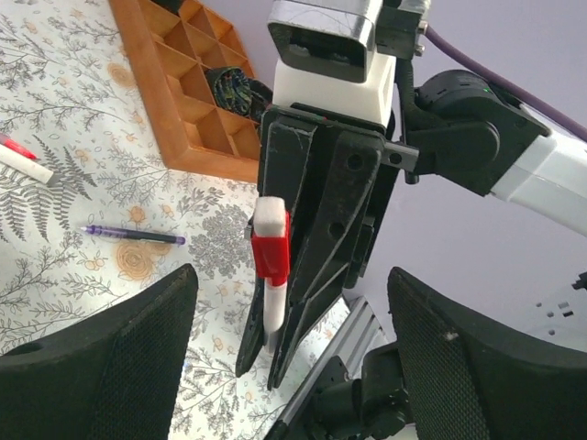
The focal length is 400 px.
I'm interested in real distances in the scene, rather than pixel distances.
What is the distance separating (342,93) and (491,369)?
147 millimetres

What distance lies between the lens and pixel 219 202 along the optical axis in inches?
22.08

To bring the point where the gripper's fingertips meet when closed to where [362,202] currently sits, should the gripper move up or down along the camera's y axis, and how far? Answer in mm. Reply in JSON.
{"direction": "up", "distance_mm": 29}

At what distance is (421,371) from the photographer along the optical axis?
109 millimetres

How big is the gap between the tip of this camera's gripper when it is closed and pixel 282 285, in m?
0.010

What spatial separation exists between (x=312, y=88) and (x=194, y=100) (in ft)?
1.297

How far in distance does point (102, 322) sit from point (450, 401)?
0.083 metres

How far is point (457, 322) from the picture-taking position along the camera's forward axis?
92mm

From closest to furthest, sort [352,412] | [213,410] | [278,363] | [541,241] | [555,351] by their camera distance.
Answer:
[555,351]
[278,363]
[213,410]
[352,412]
[541,241]

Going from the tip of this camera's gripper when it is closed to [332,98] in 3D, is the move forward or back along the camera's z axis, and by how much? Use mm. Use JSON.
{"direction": "forward", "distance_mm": 42}

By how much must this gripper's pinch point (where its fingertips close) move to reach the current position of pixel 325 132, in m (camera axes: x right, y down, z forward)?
(0.015, -0.062, 0.039)

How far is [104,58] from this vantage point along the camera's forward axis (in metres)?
0.508

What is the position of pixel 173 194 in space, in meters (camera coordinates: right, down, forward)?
(-0.149, -0.031, 0.493)

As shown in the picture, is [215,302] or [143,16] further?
[143,16]

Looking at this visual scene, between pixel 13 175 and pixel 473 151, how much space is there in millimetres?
367

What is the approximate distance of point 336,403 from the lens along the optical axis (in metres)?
0.480

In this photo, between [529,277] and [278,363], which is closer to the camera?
[278,363]

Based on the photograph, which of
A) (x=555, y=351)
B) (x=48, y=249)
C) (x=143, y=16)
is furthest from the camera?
(x=143, y=16)

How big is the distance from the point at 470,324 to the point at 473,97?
0.184 meters

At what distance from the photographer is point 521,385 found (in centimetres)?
6.1

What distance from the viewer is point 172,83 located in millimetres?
598

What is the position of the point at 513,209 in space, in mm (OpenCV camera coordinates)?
(375, -18, 662)

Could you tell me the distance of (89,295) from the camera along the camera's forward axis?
0.346 metres

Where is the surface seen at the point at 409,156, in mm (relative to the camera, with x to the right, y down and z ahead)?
(57, -31, 191)

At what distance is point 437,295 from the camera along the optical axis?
112mm

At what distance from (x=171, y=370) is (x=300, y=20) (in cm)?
13.1

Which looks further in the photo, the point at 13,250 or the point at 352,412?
the point at 352,412
